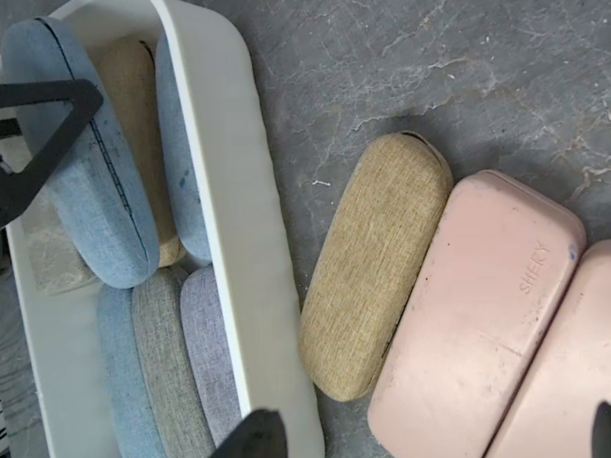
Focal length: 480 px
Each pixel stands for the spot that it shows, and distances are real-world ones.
From the spot at pixel [433, 207] to the spot at pixel [222, 213] it is 12.3 cm.
From the spot at pixel [281, 373] to the spot at pixel [590, 32] it is 25.8 cm.
From the spot at pixel [560, 115] to the spot at pixel [302, 242] it is 19.6 cm.
Along the camera's viewing axis, the spot at pixel [3, 381] is 73.9 cm out.
In this photo, of the spot at pixel [560, 115] and the spot at pixel [222, 213], the one closer to the camera is the spot at pixel [560, 115].
The camera is separated from the spot at pixel [281, 373] by 32.6 cm.
Seen from the camera, the spot at pixel [302, 242] lies at a depth of 35.1 cm.
The spot at pixel [433, 207] sits 24.1 cm from the camera.
